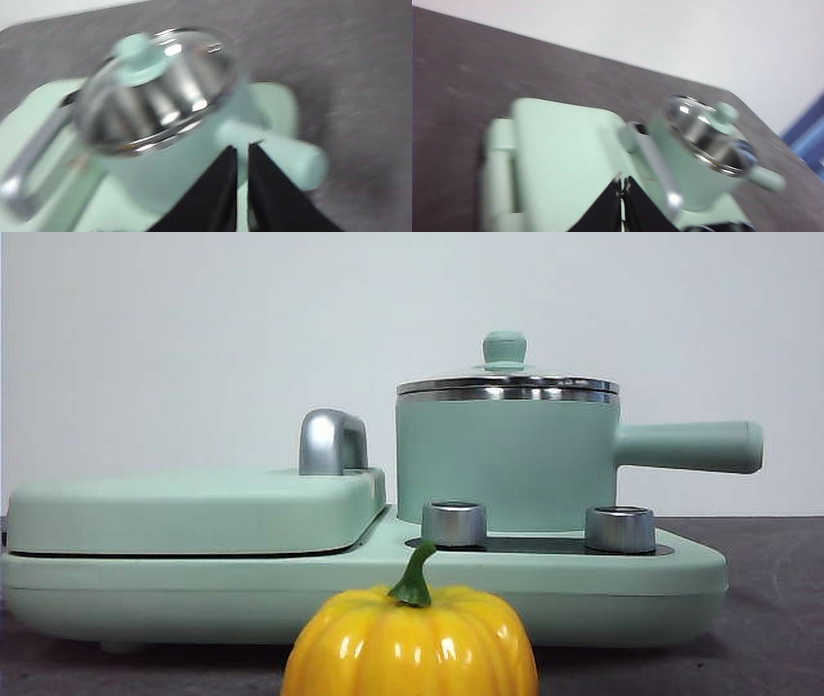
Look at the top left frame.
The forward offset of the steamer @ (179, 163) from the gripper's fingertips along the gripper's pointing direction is 18.1 centimeters.
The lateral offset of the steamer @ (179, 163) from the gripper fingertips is 4.8 centimeters to the left.
